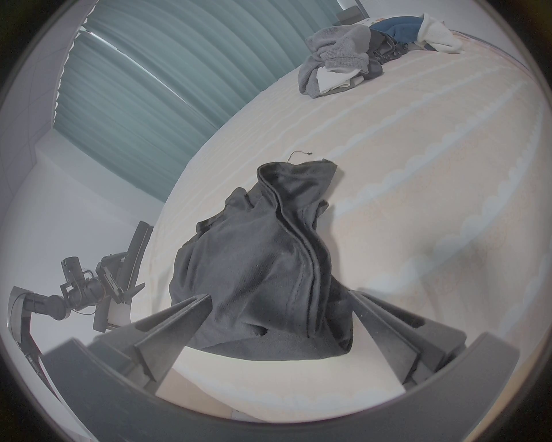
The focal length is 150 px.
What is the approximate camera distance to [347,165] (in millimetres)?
151

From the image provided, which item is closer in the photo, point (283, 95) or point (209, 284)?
point (209, 284)

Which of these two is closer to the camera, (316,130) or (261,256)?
(261,256)

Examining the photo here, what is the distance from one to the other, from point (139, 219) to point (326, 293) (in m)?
2.631

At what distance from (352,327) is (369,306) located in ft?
0.107

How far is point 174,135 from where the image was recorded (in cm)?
135.5

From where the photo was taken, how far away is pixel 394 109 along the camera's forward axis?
138 mm

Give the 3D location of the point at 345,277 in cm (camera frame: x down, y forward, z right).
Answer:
(4.3, 10.5, 5.4)

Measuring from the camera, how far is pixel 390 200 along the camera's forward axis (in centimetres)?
10.8

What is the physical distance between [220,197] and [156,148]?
193.5cm

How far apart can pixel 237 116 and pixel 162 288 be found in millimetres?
1029

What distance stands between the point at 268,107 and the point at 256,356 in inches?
25.94

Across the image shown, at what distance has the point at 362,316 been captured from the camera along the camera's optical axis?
6.9cm

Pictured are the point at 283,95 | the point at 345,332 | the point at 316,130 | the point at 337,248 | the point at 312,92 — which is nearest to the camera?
the point at 345,332

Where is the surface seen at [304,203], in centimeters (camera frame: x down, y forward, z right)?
(-1.6, 14.1, 2.7)

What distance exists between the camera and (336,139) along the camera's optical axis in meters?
0.179

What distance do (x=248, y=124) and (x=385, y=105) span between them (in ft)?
1.635

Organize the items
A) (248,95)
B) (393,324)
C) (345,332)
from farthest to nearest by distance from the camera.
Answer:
1. (248,95)
2. (345,332)
3. (393,324)

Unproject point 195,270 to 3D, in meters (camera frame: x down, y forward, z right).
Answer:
(0.072, 0.197, -0.117)

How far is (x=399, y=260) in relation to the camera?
86 millimetres

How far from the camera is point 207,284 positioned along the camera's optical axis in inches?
6.61

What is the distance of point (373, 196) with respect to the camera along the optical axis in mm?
119
